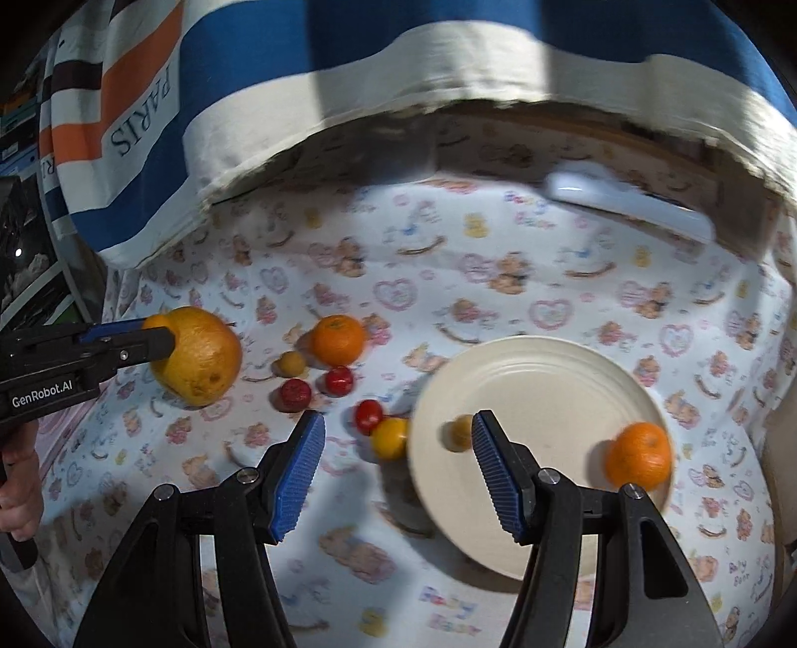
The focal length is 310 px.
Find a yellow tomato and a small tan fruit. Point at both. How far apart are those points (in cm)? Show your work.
Yellow tomato: at (390, 439), depth ≈ 18.6 cm
Small tan fruit: at (460, 432), depth ≈ 19.1 cm
Offset across the image ≈ 4.6 cm
Depth offset = 19.1 - 18.6 = 0.5 cm
Total distance = √(offset across the image² + depth offset²) = √(4.6² + 0.5²) = 4.6 cm
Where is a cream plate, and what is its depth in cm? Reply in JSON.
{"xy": [543, 399], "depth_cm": 21.7}
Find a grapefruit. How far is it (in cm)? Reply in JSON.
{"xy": [199, 357], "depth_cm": 20.2}
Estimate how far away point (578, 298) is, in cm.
21.4
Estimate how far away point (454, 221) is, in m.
0.21
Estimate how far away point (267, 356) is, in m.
0.29
